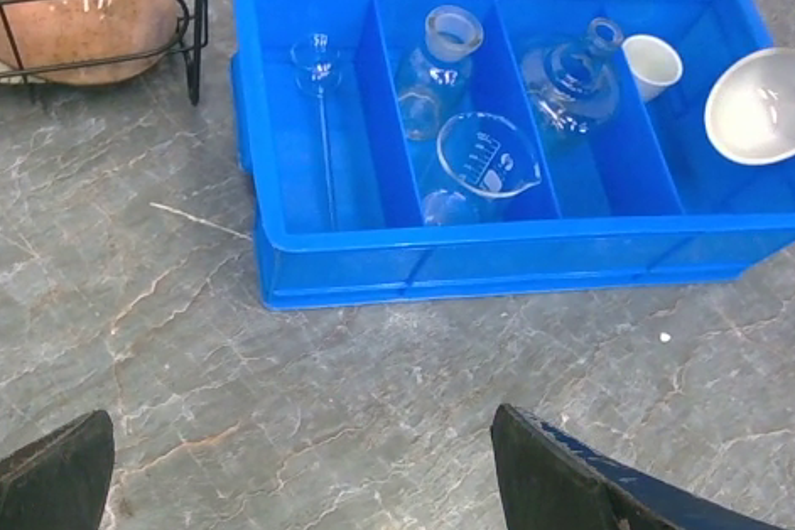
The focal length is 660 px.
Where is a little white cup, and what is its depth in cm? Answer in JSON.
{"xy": [655, 63], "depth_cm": 46.3}
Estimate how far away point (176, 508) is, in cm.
34.8
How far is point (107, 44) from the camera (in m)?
0.368
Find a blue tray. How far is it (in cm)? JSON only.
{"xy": [601, 205], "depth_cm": 45.6}
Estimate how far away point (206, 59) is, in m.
0.452
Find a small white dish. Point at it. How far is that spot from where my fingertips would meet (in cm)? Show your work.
Where the fingertips would meet: pixel (302, 426), depth ≈ 14.9 cm
Small white dish: pixel (760, 120), depth ≈ 39.9 cm
Ahead = object depth − fingertip depth = 39.9 − 14.9 = 25.0 cm
Right of the fingertips ≈ 27.7 cm
Down from the fingertips ≈ -15.5 cm
Straight-line distance = √(ahead² + right² + down²) = √(25.0² + 27.7² + (-15.5)²) = 40.4 cm
